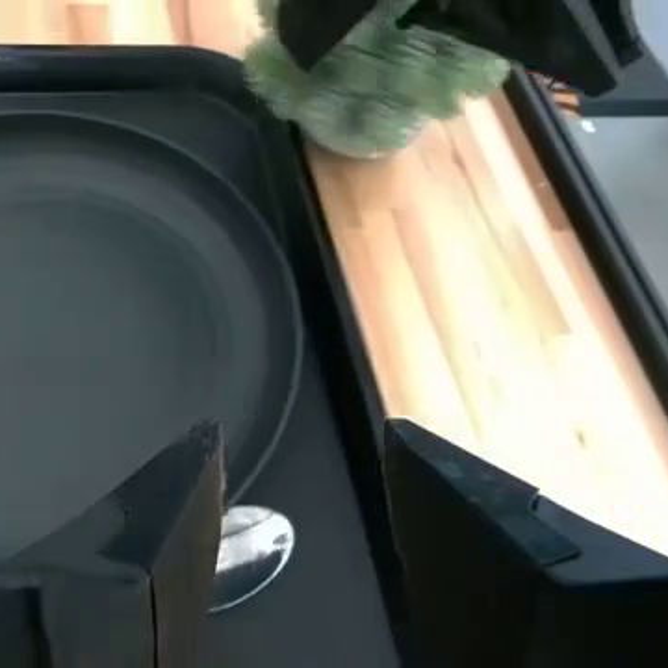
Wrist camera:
How do I get my jaws over to the spoon? Need all three directions. 0.4 in to the left, then 4.8 in down, then 4.6 in forward
How far am I from the green plant, measured at the fingertips? Roughly 8.8 in
